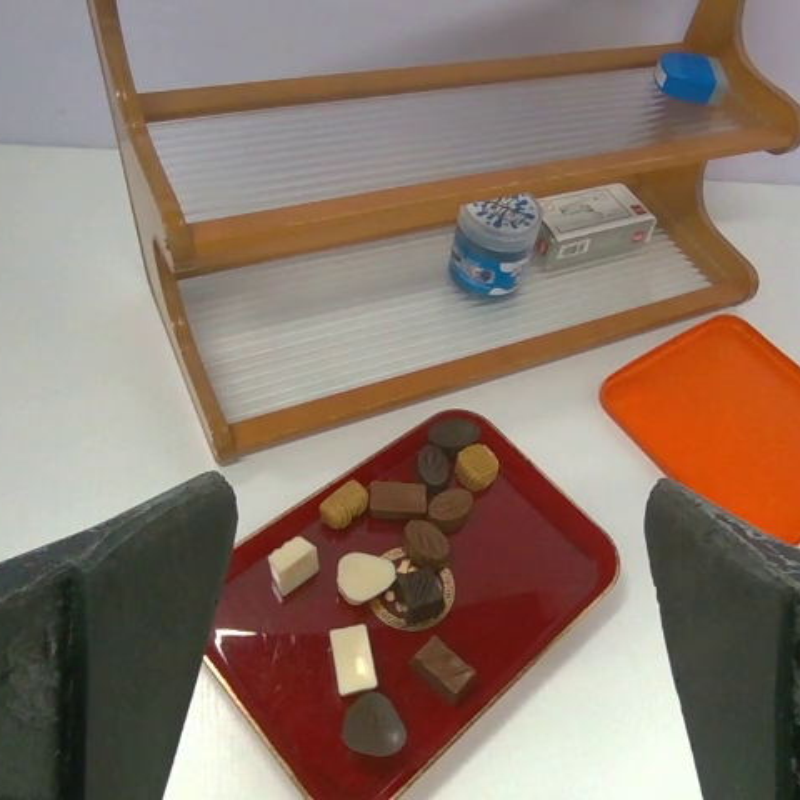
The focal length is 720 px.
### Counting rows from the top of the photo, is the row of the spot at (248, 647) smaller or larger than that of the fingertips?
larger

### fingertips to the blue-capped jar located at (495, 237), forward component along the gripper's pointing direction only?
approx. 0.364 m

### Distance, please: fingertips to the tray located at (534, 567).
approx. 0.336 m

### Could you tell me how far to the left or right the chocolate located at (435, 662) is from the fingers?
left 0.012 m

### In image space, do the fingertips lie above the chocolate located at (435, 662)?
yes

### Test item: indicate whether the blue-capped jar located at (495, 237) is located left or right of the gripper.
right

